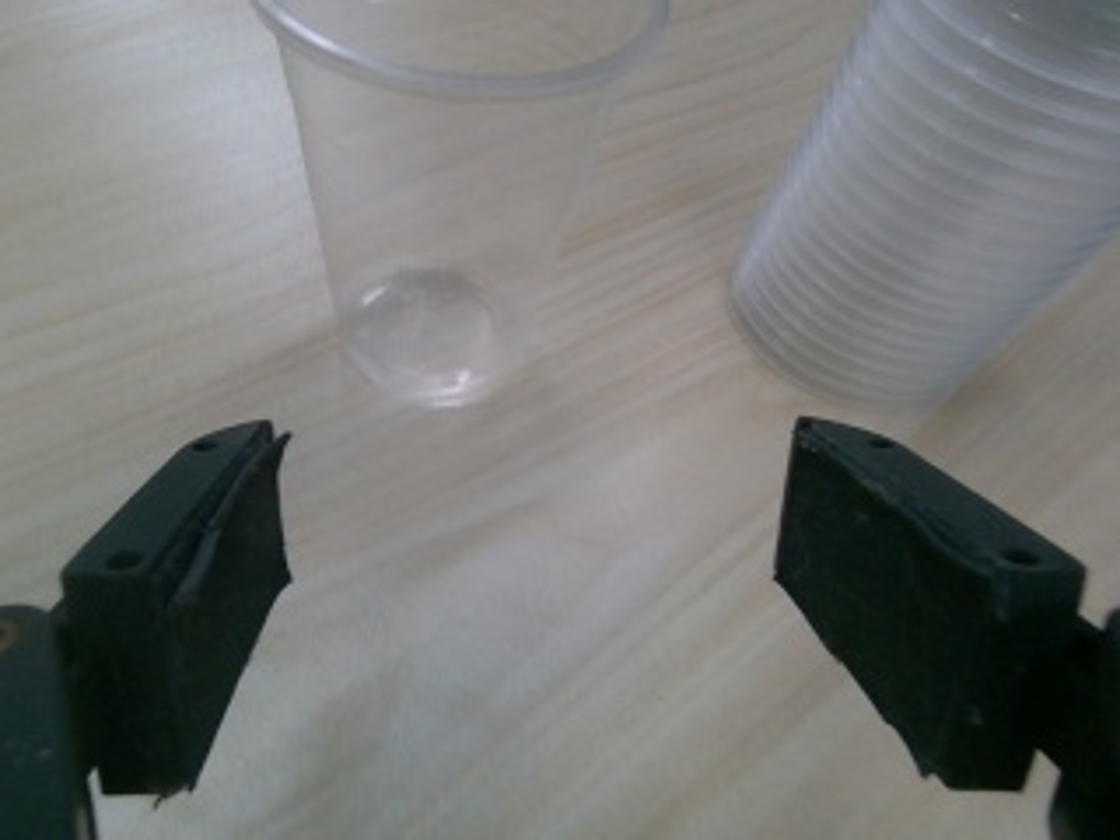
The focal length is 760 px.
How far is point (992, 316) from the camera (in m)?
0.173
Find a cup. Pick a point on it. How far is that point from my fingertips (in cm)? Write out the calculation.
Where the fingertips would meet: pixel (523, 470), depth: about 11.4 cm
Cup: pixel (1006, 131), depth: about 14.0 cm
Ahead = object depth - fingertip depth = 14.0 - 11.4 = 2.6 cm
Right of the fingertips: about 9.2 cm
Down from the fingertips: about -6.1 cm
Straight-line distance = sqrt(ahead^2 + right^2 + down^2) = sqrt(2.6^2 + 9.2^2 + (-6.1)^2) = 11.3 cm
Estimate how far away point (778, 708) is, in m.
0.156
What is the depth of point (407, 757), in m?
0.144
